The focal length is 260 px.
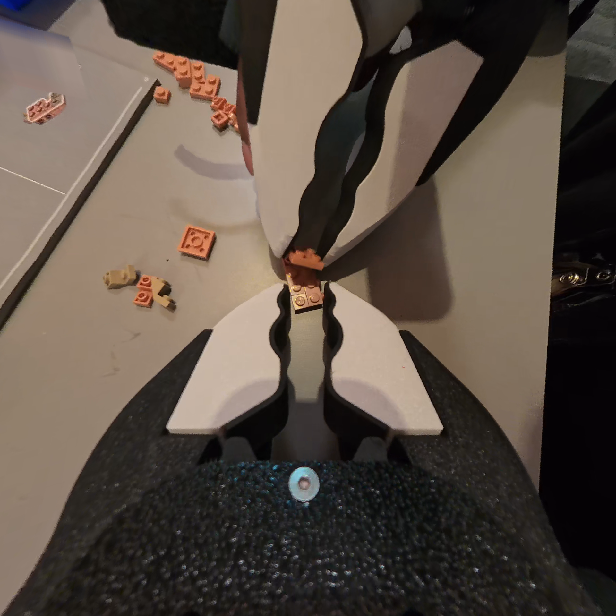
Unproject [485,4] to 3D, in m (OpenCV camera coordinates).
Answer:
(0.052, -0.090, 0.076)

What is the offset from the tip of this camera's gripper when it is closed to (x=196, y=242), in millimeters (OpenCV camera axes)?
(-62, -26, 3)

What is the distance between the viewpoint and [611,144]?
0.500ft

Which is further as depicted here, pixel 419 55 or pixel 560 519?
pixel 560 519

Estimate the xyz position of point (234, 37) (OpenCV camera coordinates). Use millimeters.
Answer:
(-26, -95, 91)

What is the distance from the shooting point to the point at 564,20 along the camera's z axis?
198mm

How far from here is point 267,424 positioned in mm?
71

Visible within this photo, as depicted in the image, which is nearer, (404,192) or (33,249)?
(404,192)

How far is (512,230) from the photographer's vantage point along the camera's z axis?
6.37 inches

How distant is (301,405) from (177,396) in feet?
0.25

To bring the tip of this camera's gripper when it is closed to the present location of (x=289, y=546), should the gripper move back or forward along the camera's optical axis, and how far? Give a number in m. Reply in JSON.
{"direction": "back", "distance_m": 0.101}

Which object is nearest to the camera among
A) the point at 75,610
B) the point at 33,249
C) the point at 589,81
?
the point at 75,610

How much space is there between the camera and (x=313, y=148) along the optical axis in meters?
0.09

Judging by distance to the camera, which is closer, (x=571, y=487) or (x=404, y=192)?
(x=404, y=192)

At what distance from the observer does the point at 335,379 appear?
0.246ft

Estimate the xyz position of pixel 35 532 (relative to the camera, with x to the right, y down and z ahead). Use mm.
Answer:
(-123, 101, 117)

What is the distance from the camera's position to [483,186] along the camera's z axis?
166 millimetres

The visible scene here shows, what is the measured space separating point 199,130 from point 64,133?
76mm

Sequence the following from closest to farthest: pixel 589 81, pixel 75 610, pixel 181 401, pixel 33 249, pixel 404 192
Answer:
1. pixel 75 610
2. pixel 181 401
3. pixel 404 192
4. pixel 33 249
5. pixel 589 81

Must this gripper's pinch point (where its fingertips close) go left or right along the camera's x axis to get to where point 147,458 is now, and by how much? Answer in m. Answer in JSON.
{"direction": "left", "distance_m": 0.034}

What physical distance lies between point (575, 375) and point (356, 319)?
0.466 feet

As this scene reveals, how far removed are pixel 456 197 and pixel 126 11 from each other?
0.18 meters

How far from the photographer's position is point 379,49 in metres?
0.10

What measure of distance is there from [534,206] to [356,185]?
0.14 m

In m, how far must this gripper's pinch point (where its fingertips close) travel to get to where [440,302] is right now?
0.08

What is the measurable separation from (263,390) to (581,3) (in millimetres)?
941

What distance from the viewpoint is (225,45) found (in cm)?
9.7
